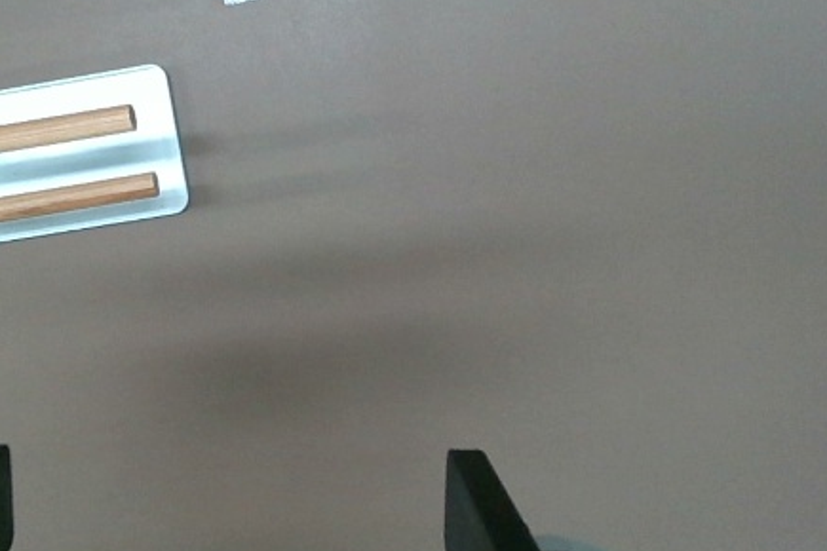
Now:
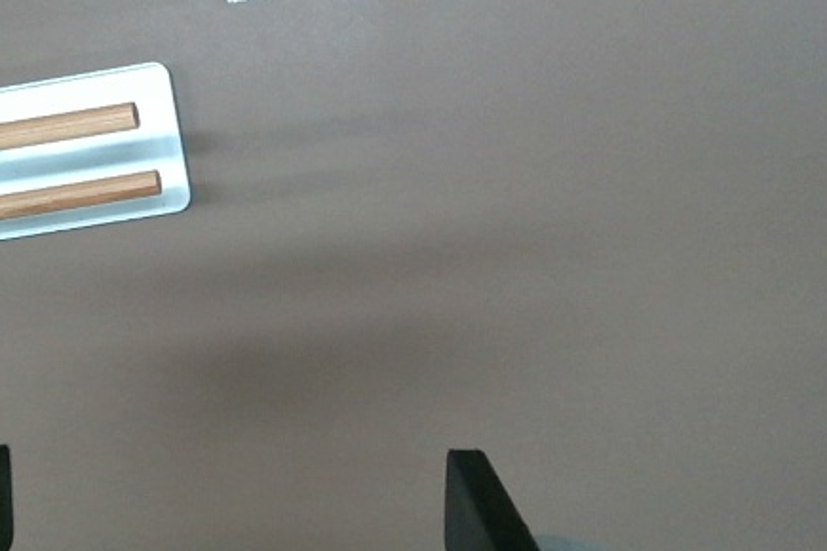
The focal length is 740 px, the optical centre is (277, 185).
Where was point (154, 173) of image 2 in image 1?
[152, 175]
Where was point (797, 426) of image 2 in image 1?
[795, 426]
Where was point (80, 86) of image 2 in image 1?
[78, 88]
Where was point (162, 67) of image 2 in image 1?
[159, 69]
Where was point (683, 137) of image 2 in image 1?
[680, 137]
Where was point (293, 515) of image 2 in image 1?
[292, 517]
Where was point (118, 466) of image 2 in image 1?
[118, 468]
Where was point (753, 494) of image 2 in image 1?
[752, 494]
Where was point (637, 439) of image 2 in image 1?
[636, 439]
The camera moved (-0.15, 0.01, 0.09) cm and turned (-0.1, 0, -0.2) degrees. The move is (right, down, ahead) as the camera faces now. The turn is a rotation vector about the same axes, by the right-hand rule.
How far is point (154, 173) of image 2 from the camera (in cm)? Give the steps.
Match in image 1: (152, 175)
Lens distortion: small
Corrected for the turn = (152, 175) rotated by (0.1, 0, 0.2) degrees = (152, 173)
Shift in x = 152 - 154 = -2 px, too small to triangulate
Estimated depth ≈ 43.3 cm
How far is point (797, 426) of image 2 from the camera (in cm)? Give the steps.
Match in image 1: (795, 426)
Lens distortion: small
Corrected for the turn = (795, 426) rotated by (0.1, 0, 0.2) degrees = (794, 426)
Shift in x = 794 - 797 = -3 px, too small to triangulate
Estimated depth ≈ 53.0 cm
